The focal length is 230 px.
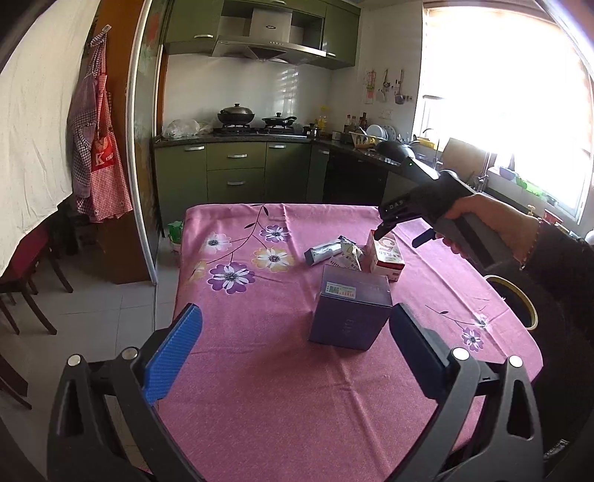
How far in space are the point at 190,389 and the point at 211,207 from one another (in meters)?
0.395

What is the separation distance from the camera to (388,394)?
0.621ft

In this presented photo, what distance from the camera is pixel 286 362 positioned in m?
0.222

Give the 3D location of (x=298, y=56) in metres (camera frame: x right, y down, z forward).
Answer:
(0.033, -1.679, 1.548)

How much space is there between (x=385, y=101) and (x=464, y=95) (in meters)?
0.730

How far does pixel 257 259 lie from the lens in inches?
14.90

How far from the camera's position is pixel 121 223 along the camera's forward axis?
0.978 metres

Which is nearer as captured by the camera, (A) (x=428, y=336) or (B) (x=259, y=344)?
(A) (x=428, y=336)

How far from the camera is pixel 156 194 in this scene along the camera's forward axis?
1511mm

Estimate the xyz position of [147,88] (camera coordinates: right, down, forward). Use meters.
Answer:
(-0.962, -1.014, 0.996)

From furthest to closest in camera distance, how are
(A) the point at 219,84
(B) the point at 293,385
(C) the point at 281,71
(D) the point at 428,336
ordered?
(C) the point at 281,71
(A) the point at 219,84
(B) the point at 293,385
(D) the point at 428,336

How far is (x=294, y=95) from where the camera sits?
197.0 centimetres

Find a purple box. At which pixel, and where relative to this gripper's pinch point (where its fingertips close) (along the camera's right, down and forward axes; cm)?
(351, 310), offset (5.5, 3.1, 8.1)

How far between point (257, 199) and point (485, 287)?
171.3 centimetres

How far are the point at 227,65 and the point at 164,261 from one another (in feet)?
5.896

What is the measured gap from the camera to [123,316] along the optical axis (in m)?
0.965

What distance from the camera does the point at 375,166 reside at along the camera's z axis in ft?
3.978

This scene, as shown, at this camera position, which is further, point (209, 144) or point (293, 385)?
point (209, 144)
